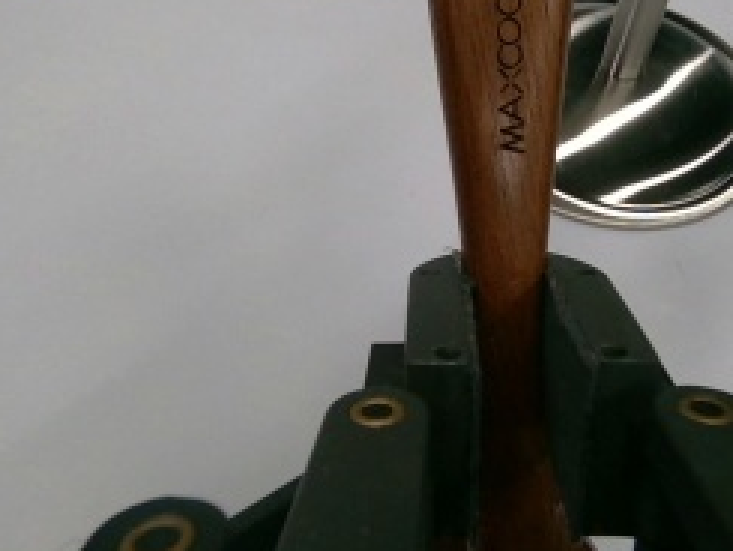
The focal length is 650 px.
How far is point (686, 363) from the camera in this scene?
0.741 feet

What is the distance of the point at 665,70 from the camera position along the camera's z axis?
0.950ft

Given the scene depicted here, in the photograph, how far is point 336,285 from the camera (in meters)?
0.25

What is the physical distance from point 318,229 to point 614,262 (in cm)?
11.9

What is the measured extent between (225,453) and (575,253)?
0.15 m

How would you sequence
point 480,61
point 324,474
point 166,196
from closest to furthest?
point 324,474, point 480,61, point 166,196

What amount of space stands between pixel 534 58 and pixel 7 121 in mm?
290

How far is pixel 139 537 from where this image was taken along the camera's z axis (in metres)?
0.06

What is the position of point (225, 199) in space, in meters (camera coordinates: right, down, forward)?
(-0.057, -0.032, 0.277)

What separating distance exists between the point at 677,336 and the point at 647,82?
125 mm

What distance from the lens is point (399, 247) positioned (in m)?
0.26

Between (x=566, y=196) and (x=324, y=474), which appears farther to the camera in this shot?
(x=566, y=196)

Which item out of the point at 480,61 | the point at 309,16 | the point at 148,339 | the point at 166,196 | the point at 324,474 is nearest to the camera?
the point at 324,474

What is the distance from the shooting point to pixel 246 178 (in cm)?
28.2

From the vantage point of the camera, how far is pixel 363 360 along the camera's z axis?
0.774 ft

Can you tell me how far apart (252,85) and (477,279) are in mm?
242

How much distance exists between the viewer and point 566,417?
8.3 centimetres

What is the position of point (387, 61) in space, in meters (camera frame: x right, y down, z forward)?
(0.011, -0.103, 0.313)

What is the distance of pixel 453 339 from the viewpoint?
0.08 m

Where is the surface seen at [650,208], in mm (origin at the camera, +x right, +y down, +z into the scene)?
(117, -28, 257)

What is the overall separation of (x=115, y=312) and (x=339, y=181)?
10.1cm

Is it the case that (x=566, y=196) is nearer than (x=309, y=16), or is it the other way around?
(x=566, y=196)

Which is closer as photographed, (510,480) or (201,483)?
(510,480)
